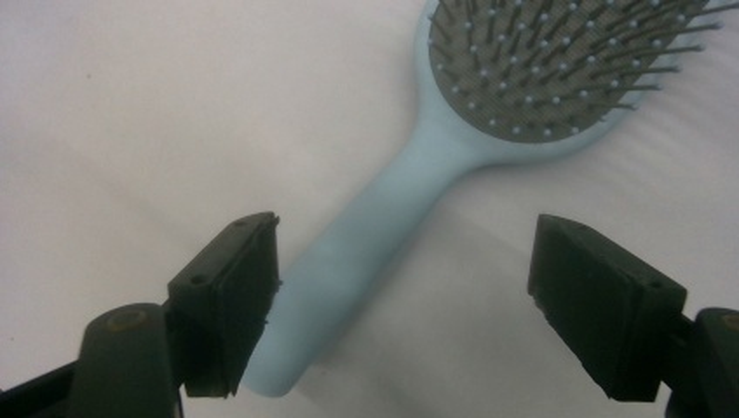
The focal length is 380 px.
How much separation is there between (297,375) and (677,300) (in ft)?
0.382

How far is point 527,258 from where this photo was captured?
142 mm

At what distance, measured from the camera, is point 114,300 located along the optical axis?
16.8 cm

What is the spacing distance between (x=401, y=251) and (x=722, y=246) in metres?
0.112

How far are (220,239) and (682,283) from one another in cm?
15.4

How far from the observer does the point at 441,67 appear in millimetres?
122

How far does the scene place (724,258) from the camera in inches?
5.18

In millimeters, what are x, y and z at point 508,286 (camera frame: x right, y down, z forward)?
(53, 30, 144)

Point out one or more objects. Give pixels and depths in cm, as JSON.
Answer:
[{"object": "hairbrush", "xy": [410, 194], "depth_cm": 12.7}]

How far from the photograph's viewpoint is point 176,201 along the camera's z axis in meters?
0.161

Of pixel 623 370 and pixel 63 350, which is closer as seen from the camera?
pixel 623 370

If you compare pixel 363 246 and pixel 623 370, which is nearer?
pixel 623 370

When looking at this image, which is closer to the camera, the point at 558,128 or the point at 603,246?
the point at 603,246

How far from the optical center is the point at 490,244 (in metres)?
0.144

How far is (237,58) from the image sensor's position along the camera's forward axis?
157 millimetres

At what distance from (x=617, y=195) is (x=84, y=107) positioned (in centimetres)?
22.4

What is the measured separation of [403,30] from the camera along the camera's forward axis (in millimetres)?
147

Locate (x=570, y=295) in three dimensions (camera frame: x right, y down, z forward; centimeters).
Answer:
(4.5, 1.9, 8.4)
